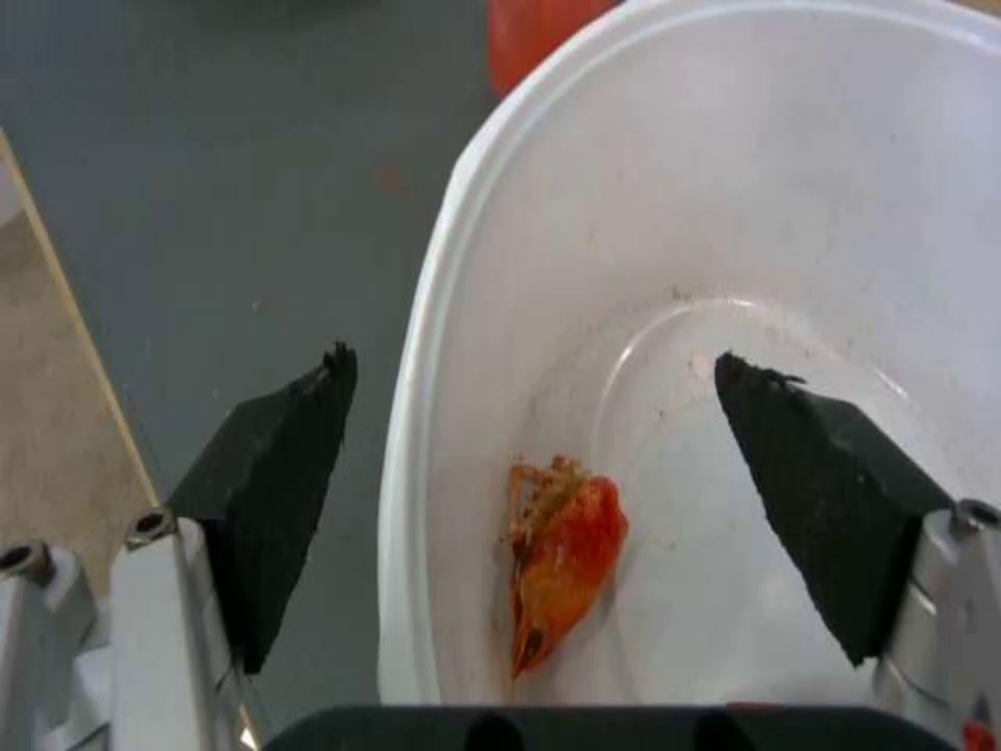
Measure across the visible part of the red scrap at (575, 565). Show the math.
Actual span ~ 3.2 cm
Edges: (511, 568), (615, 564)
Span in pixels = sqrt((615 - 511)**2 + (568 - 564)**2) = 104 px
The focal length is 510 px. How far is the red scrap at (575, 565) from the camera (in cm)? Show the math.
Distance from the camera = focal length * actual span / span in pixels = 510 * 3.2 / 104 = 15.7 cm
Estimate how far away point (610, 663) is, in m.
0.156
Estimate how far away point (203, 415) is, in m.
0.188
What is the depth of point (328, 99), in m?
0.256
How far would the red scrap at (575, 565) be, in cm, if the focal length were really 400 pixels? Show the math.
Distance from the camera = focal length * actual span / span in pixels = 400 * 3.2 / 104 = 12.3 cm
